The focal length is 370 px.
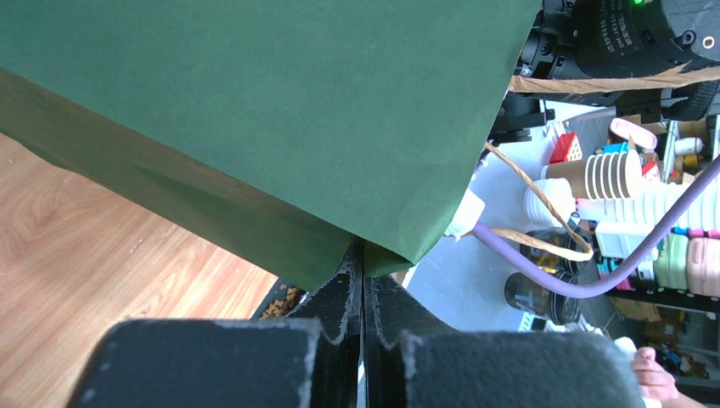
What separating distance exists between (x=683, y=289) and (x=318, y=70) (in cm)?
445.9

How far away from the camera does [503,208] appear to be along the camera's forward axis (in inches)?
26.14

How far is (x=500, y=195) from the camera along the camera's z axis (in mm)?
658

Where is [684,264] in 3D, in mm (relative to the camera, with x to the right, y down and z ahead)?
(2818, 508, 3214)

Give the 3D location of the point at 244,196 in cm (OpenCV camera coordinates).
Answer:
(-4.1, -0.4, 12.2)

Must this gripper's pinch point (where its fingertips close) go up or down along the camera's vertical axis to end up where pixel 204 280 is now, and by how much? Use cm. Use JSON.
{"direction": "down", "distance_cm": 4.5}

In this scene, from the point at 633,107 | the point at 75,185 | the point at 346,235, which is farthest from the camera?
the point at 75,185

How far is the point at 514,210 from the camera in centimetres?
69.0

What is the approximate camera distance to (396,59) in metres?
0.126

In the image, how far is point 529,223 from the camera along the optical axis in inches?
27.99

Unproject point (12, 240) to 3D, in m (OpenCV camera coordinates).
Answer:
(-0.226, 0.021, 0.232)

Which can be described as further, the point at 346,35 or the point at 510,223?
the point at 510,223

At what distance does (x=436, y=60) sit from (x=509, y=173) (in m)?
0.600

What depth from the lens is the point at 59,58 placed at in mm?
120

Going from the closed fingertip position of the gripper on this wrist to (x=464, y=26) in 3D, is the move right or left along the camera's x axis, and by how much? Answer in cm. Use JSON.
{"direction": "right", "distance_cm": 3.6}

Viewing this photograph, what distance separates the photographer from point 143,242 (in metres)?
0.281

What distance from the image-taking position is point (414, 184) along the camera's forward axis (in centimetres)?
11.6

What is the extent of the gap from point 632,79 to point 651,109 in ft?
0.236

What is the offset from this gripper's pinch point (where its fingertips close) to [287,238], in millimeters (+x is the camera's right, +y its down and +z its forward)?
(-28, -6, -12)

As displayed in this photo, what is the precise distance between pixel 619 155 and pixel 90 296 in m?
0.779

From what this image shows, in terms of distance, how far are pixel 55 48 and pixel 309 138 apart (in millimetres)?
90

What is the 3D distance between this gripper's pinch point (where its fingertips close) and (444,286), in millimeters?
421

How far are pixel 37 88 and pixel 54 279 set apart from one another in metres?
0.183

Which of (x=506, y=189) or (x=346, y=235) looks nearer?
(x=346, y=235)

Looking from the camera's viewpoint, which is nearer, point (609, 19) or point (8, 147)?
point (609, 19)

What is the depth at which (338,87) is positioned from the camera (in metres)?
0.122

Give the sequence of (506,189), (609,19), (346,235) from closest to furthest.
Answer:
1. (346,235)
2. (609,19)
3. (506,189)
